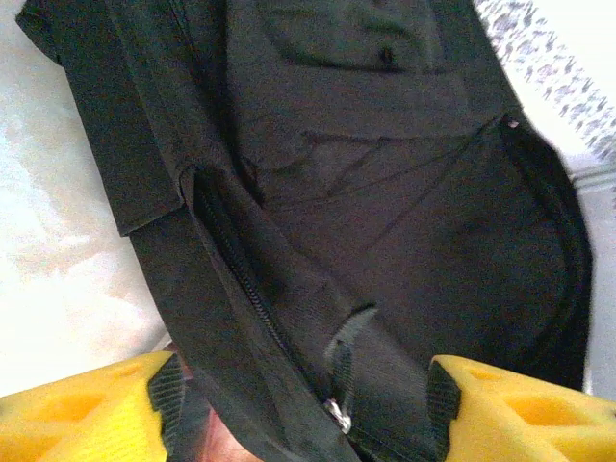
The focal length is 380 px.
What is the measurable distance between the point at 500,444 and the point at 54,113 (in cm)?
26.3

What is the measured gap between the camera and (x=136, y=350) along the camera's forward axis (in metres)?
0.227

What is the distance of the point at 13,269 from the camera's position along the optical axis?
0.199 metres

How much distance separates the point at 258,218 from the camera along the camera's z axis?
0.487 ft

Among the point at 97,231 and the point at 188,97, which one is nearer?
the point at 188,97

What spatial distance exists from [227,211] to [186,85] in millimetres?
52

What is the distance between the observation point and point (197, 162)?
14.4cm

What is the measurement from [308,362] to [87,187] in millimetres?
173

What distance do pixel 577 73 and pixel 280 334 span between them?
24.28 inches

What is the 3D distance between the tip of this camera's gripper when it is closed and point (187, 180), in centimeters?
8.3

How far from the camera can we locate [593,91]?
56.0 centimetres

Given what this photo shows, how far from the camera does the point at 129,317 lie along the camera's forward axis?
22.8 centimetres

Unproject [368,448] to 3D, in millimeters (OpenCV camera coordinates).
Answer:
(30, 96, 168)

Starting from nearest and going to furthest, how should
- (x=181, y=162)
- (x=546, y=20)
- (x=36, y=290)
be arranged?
(x=181, y=162)
(x=36, y=290)
(x=546, y=20)

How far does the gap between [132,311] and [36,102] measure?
0.440ft

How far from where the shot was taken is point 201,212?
5.61 inches

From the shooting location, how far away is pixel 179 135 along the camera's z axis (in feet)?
0.479

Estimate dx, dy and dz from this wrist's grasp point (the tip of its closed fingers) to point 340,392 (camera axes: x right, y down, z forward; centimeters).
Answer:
(1.4, 2.4, 4.6)

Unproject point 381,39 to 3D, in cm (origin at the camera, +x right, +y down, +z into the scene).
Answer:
(4.8, -11.6, 22.4)

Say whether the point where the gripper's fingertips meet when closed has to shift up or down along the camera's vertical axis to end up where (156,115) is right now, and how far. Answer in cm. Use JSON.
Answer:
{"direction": "up", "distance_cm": 8.1}

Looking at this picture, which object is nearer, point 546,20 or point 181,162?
point 181,162

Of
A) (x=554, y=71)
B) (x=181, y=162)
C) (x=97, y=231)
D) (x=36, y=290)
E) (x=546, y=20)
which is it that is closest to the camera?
(x=181, y=162)

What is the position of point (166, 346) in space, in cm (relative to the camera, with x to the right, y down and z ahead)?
(-8.1, 6.7, 22.8)

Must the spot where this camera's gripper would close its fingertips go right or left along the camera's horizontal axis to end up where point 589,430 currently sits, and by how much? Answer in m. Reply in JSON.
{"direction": "right", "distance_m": 0.045}

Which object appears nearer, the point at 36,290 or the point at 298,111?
the point at 298,111

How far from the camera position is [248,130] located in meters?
0.168

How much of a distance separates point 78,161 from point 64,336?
0.334 ft
